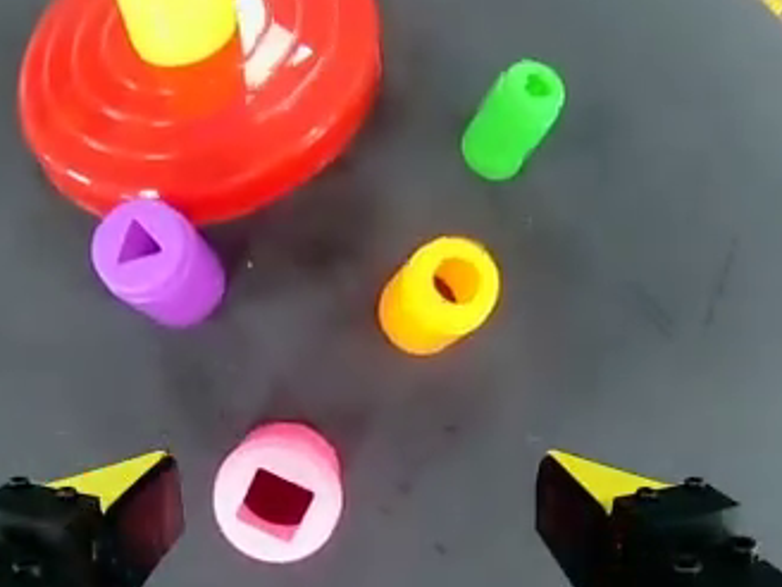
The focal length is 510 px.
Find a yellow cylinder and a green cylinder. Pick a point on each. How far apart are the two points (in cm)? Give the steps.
Yellow cylinder: pixel (442, 270), depth ~ 15.3 cm
Green cylinder: pixel (520, 108), depth ~ 16.4 cm
Offset in the image plane ~ 6.5 cm
Depth offset = 16.4 - 15.3 = 1.1 cm
Straight-line distance = sqrt(offset in the image plane**2 + depth offset**2) = sqrt(6.5**2 + 1.1**2) = 6.6 cm
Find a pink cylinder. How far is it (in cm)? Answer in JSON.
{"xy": [277, 497], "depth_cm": 12.4}
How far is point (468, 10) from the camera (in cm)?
23.2
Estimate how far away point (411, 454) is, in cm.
18.4
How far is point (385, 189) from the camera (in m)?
0.204
